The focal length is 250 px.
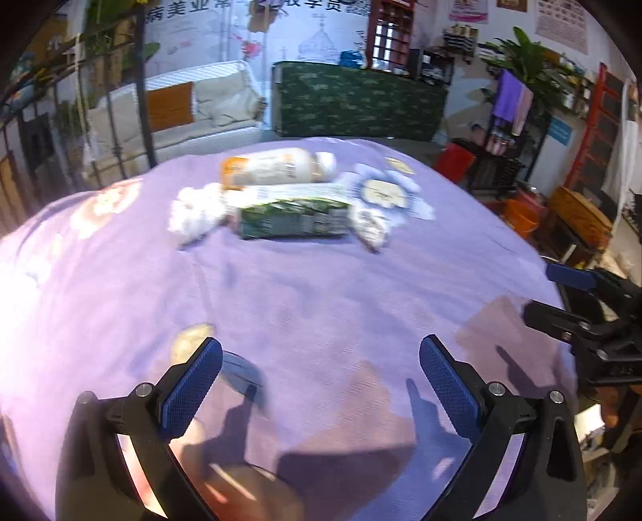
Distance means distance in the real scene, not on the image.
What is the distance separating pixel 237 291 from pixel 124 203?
26.4 cm

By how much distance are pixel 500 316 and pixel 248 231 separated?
276 mm

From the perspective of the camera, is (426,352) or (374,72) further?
(374,72)

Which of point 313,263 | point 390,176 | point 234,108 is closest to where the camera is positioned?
point 313,263

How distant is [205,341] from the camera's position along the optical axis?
0.321 feet

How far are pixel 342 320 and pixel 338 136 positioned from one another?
7.804 ft

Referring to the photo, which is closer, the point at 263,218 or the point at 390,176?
the point at 263,218

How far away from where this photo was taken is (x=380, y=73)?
5.892ft

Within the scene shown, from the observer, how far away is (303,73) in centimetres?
163.7

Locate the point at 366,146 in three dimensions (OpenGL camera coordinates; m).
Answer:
(0.083, 0.236, -0.424)

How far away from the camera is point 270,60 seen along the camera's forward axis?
68.55 inches

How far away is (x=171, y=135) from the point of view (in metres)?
1.07

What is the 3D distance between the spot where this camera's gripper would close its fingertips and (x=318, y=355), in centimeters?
4.8

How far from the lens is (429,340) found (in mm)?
99

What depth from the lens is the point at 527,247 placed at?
0.27 meters

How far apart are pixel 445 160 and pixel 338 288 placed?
5.977ft

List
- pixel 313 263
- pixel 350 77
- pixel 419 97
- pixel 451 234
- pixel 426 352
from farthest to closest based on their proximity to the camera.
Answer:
pixel 419 97 → pixel 350 77 → pixel 451 234 → pixel 313 263 → pixel 426 352

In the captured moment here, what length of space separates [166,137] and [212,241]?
1.35 metres

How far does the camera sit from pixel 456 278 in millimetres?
232

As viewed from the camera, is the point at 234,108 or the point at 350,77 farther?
the point at 350,77

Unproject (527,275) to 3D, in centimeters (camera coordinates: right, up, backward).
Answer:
(25.8, -0.8, -23.1)

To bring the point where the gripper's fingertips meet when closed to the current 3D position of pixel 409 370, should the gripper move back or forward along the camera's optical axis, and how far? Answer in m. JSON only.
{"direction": "forward", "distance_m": 0.029}

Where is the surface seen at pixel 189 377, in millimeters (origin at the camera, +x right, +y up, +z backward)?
(-48, -39, -74)

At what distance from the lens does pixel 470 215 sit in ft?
1.03

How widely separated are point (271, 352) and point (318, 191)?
0.539 ft

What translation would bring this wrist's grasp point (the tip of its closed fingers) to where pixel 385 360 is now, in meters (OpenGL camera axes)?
(0.046, -0.031, -0.036)

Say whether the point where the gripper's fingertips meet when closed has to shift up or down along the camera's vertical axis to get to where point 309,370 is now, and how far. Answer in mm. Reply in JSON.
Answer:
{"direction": "down", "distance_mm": 35}
